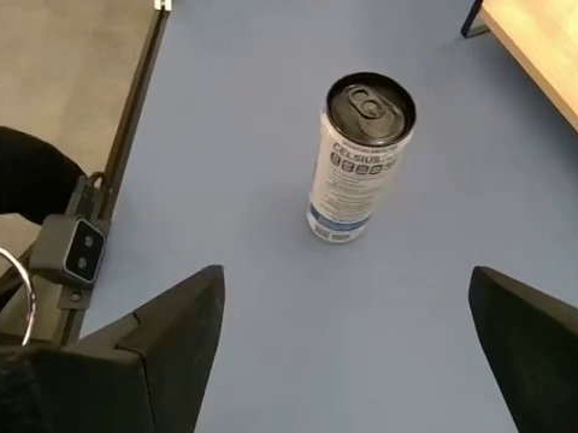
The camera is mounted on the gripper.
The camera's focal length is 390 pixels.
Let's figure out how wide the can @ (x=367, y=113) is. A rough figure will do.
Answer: approx. 49 mm
